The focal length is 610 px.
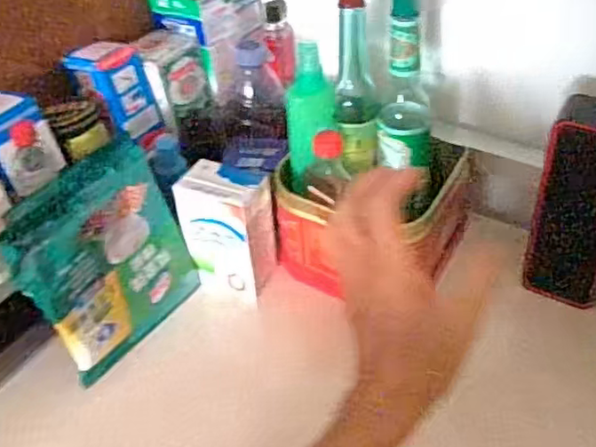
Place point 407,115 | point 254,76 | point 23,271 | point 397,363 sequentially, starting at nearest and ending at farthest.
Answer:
point 397,363 < point 23,271 < point 407,115 < point 254,76

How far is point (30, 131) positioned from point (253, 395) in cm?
30.1

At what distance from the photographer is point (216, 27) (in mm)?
556

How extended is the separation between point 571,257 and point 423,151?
148 millimetres

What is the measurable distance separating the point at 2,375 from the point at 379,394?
0.331 m

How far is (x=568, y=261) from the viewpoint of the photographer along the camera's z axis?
0.472 m

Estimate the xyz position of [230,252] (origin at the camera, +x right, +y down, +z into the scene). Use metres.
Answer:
(-0.054, 0.022, 0.532)

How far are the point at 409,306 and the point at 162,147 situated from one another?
28.5 centimetres

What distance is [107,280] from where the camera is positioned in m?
0.488

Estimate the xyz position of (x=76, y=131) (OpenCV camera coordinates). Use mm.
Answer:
(-173, -76, 506)

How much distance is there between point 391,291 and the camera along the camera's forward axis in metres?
0.346

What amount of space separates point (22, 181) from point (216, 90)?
7.69 inches

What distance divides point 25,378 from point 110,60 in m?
0.261

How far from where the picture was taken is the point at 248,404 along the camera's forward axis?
0.601m

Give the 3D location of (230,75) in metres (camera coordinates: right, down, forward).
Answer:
(-0.067, -0.149, 0.612)

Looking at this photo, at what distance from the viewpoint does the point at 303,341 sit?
58.5cm

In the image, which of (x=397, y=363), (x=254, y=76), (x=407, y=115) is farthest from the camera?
(x=254, y=76)

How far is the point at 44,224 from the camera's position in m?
0.452

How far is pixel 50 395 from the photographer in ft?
1.820

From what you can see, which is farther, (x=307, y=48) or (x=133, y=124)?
(x=133, y=124)

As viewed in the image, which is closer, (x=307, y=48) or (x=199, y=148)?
(x=307, y=48)

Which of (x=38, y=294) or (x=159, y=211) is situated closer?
(x=38, y=294)

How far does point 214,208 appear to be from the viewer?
502mm
